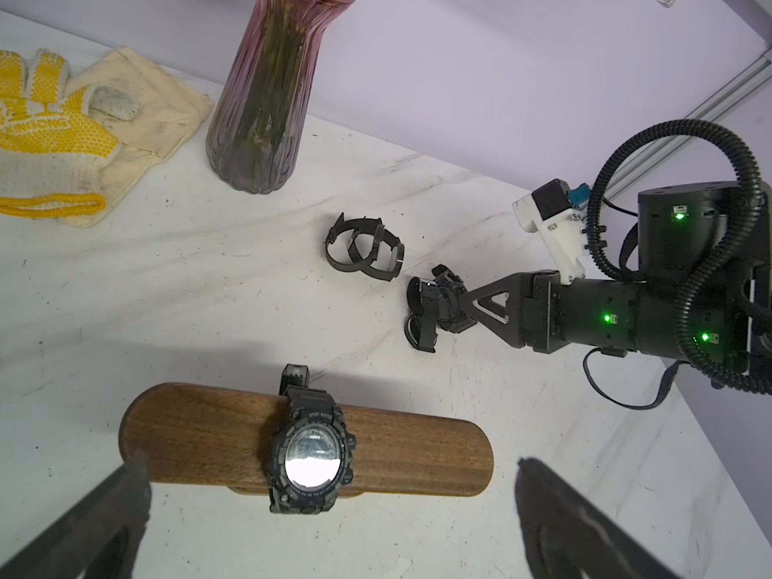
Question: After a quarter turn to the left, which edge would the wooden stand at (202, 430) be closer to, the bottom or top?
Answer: Bottom

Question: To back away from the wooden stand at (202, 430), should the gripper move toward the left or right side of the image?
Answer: Right

